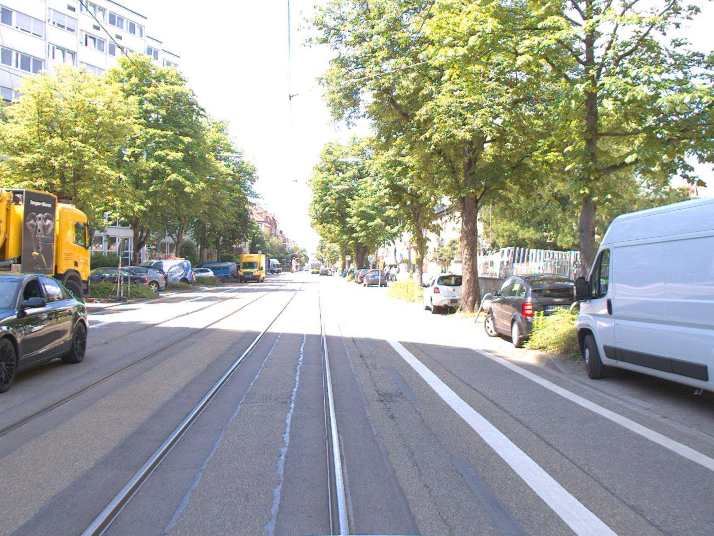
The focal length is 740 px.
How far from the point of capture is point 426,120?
71.8 ft

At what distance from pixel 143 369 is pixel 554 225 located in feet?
163

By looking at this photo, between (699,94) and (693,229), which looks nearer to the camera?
(693,229)

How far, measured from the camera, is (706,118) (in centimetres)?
1263

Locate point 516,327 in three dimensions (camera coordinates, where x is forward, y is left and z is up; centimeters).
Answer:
(1622, -348, -123)

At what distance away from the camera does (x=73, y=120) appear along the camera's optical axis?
113 ft

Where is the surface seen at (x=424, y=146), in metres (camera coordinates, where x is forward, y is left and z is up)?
(24.70, -2.26, 3.86)

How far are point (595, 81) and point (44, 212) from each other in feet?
60.1

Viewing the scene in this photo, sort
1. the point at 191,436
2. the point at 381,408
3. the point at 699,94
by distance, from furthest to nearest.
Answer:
the point at 699,94
the point at 381,408
the point at 191,436

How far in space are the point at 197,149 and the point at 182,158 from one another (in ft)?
5.90

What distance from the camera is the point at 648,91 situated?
1196 cm

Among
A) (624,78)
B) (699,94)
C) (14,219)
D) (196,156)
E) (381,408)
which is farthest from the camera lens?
(196,156)

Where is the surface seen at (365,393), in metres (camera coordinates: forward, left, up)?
(9.41, -0.10, -1.52)

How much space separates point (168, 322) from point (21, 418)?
43.8 ft

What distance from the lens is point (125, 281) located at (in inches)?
1312

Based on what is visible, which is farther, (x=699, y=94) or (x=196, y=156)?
(x=196, y=156)

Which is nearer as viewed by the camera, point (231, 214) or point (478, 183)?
point (478, 183)

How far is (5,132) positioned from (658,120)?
25.9 metres

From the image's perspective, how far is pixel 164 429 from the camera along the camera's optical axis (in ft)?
23.2

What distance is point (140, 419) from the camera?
24.5 ft

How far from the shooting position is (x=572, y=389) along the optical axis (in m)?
10.7

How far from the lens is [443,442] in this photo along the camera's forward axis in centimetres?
678

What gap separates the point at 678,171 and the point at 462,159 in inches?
404
